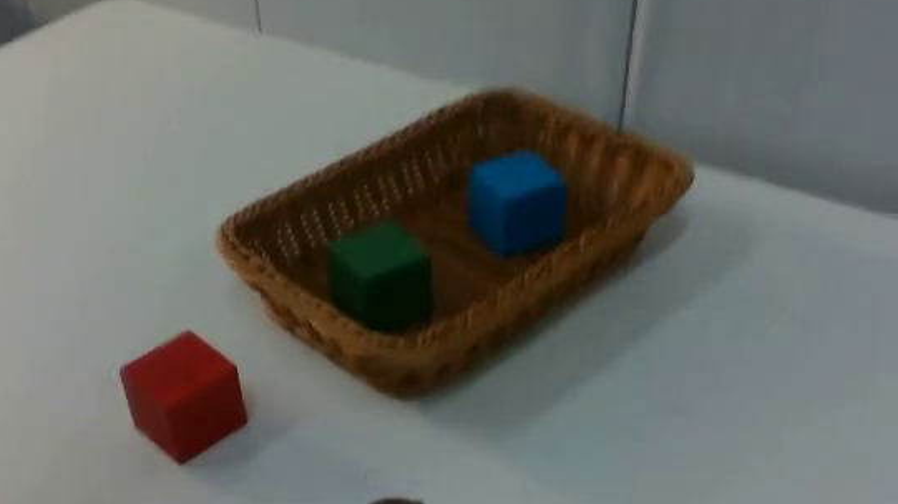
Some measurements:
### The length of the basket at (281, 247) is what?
0.286 m.

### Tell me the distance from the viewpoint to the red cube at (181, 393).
0.560 m.

